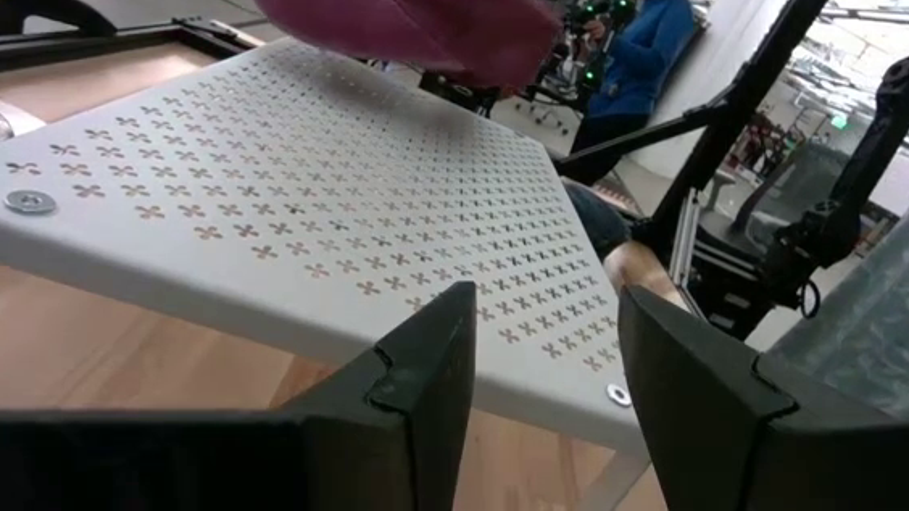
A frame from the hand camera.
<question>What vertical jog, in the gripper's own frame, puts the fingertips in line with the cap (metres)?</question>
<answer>0.074 up</answer>
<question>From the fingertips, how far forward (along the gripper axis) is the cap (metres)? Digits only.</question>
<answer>0.237</answer>
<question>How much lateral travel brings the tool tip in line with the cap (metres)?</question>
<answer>0.070 left</answer>
